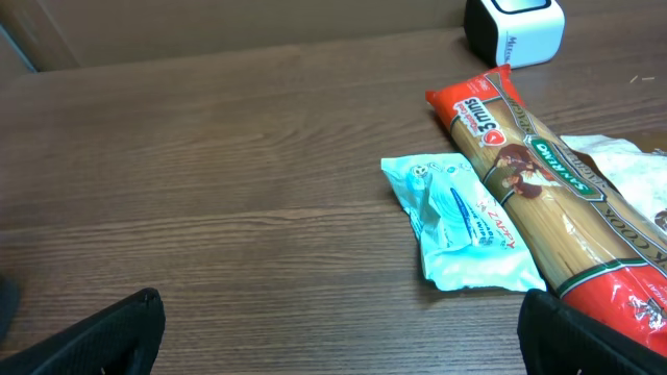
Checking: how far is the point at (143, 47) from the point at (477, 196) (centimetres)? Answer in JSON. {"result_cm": 65.0}
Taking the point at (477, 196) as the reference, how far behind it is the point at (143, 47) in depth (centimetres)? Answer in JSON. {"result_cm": 36.7}
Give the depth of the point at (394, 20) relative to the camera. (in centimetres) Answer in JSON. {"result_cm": 57.3}
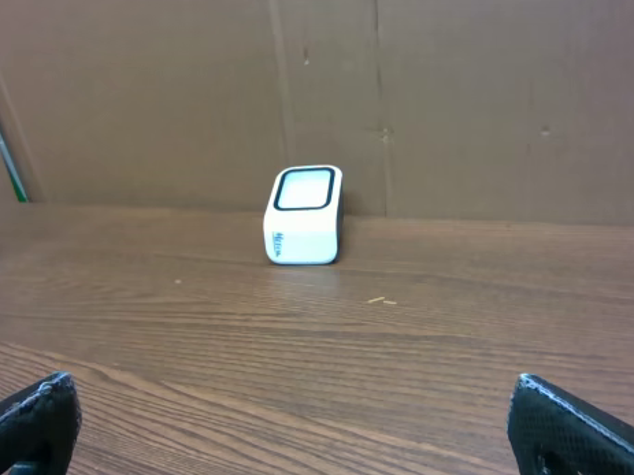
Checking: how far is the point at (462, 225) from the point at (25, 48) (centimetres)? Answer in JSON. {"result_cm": 84.7}
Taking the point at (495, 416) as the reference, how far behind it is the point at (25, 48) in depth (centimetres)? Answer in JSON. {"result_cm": 49.2}
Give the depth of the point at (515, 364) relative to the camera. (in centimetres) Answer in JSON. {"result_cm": 35.6}
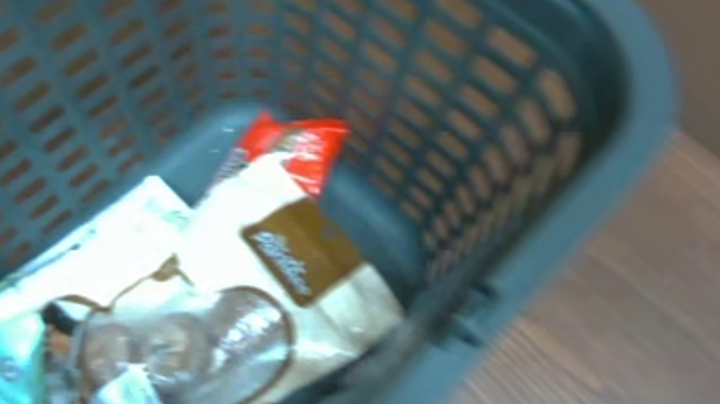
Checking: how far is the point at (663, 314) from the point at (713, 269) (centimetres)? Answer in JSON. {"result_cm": 6.9}
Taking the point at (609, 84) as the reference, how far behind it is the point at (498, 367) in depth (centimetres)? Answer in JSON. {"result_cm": 22.5}
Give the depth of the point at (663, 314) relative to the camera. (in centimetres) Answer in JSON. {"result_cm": 52.5}
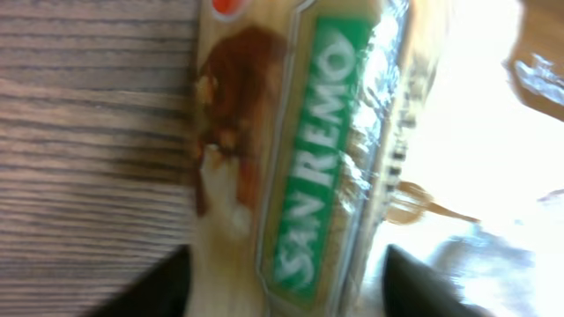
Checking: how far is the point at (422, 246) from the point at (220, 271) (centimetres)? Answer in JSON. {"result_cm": 10.0}
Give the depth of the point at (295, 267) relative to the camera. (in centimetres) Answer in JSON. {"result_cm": 7.4}
